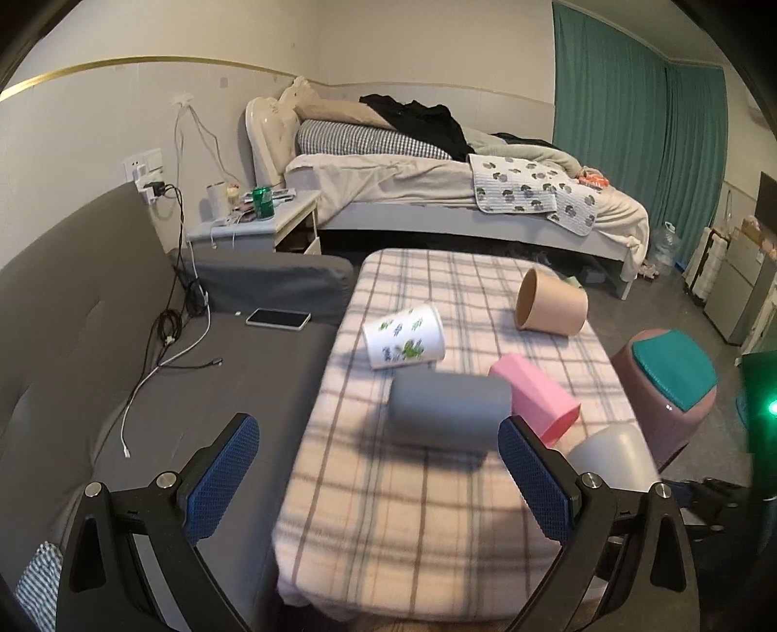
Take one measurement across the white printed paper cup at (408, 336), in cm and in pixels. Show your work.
Real size: about 8.0 cm
Opposite edges: (367, 346), (442, 329)
Apparent size = sqrt((442 - 367)^2 + (346 - 329)^2) = 77 px
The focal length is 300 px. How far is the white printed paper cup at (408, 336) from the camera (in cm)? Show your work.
Depth = focal length * real size / apparent size = 300 * 8.0 / 77 = 31.2 cm
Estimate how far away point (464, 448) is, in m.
0.234
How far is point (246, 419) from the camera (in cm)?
9.7
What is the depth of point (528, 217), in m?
1.188
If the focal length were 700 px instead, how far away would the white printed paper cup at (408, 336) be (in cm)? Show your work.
Depth = focal length * real size / apparent size = 700 * 8.0 / 77 = 72.7 cm
